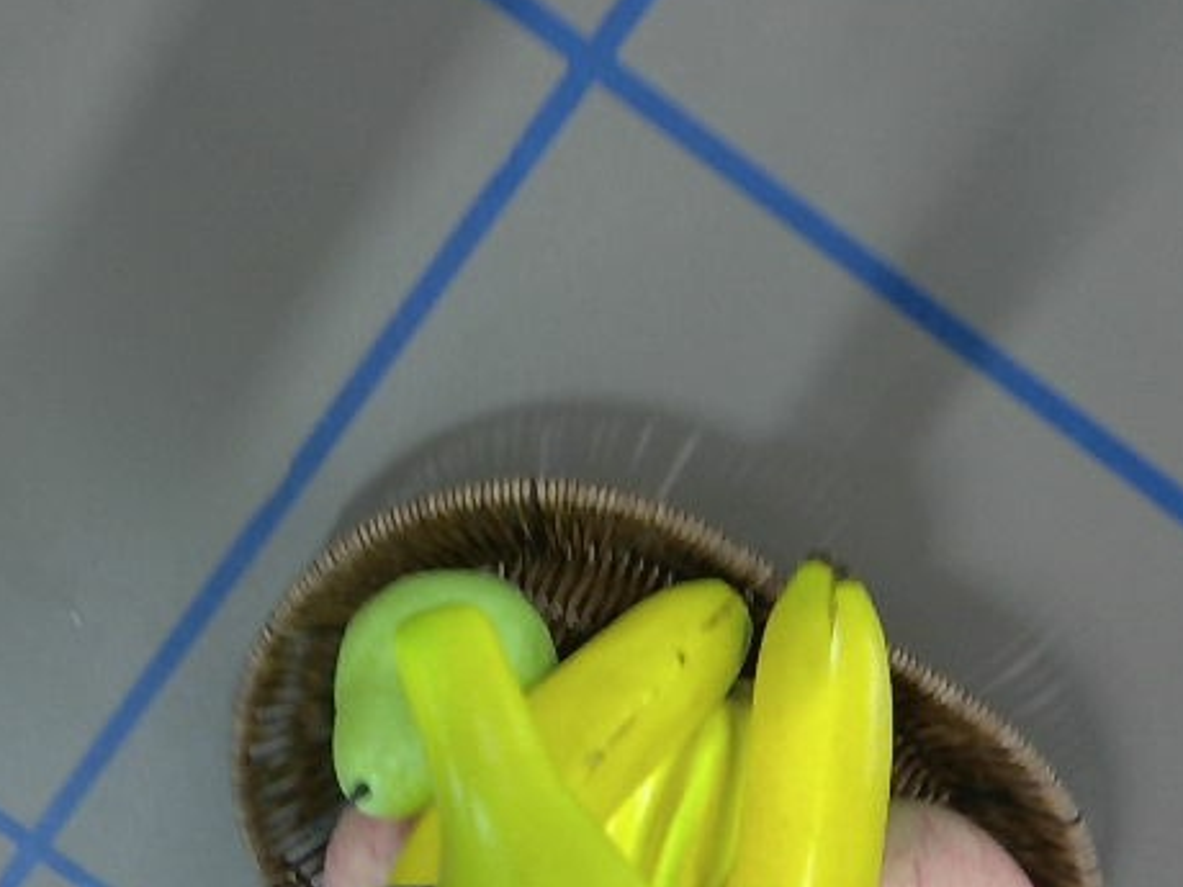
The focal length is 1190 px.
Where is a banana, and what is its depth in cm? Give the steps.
Position in the image: (819, 723)
Endpoints: (747, 741), (889, 763)
Span in pixels = √((889 - 747)² + (763 - 741)²) = 144 px
Physical span ≈ 4.0 cm
Distance = focal length · physical span / span in pixels = 1190 · 4.0 / 144 = 33.1 cm
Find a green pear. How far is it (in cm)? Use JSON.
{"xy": [379, 749], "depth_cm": 36.4}
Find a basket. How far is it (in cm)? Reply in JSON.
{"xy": [590, 551], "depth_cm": 42.0}
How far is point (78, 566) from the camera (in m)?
0.469
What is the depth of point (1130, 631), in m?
0.408
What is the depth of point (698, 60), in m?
0.384
